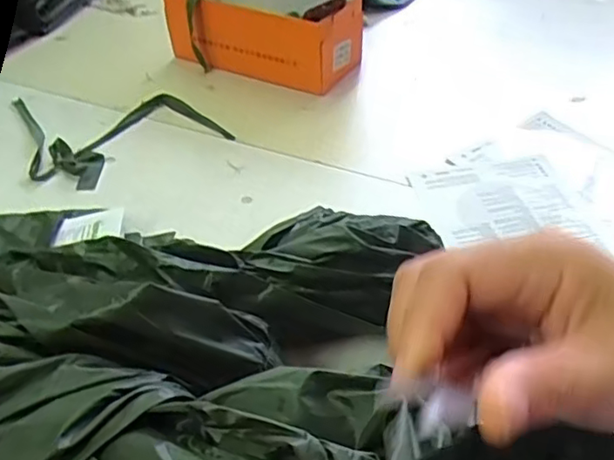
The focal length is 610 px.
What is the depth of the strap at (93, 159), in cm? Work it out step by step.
Edge pixels: (34, 145), (234, 138)
True span ≈ 29.4 cm
Apparent span = √((234 - 34)² + (145 - 138)²) = 200 px
Distance = focal length × true span / apparent span = 610 × 29.4 / 200 = 89.7 cm
